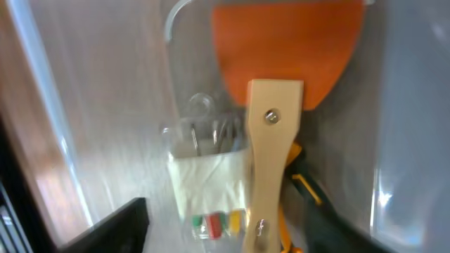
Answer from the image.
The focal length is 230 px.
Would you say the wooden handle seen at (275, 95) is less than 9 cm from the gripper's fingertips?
Yes.

